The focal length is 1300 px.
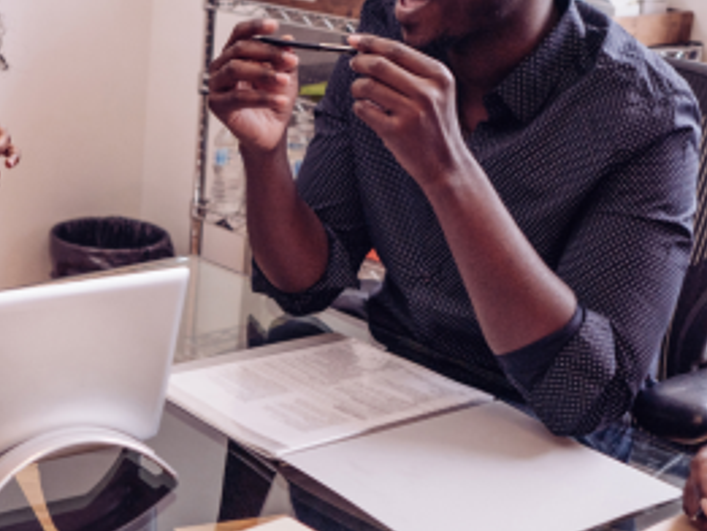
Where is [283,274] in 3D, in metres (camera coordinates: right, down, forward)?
(-0.09, 0.01, 1.70)

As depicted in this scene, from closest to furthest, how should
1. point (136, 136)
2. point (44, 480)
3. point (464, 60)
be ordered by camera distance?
point (44, 480)
point (464, 60)
point (136, 136)

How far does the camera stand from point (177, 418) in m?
1.37

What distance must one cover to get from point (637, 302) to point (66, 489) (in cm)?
68

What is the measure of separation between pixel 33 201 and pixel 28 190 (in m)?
0.04

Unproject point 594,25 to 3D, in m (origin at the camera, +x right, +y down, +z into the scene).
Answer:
(0.30, -0.30, 1.73)

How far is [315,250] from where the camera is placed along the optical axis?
1.71 metres

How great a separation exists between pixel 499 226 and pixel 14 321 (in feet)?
1.84

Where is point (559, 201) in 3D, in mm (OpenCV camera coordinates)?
(237, -75, 1608)

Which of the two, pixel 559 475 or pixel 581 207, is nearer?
pixel 559 475

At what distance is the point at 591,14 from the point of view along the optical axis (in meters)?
1.75

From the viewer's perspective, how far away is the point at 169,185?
3.69 meters

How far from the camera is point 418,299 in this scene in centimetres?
169

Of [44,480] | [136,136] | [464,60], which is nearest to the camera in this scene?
[44,480]

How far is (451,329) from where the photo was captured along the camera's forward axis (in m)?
1.66

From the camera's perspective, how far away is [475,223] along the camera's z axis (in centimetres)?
143

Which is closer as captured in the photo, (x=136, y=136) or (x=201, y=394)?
(x=201, y=394)

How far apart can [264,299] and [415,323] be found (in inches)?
8.8

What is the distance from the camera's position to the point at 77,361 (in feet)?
3.90

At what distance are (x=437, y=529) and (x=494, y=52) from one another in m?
0.75

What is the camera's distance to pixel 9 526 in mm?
1122

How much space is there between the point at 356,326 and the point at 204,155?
161 centimetres

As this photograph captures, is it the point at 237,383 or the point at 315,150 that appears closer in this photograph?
the point at 237,383
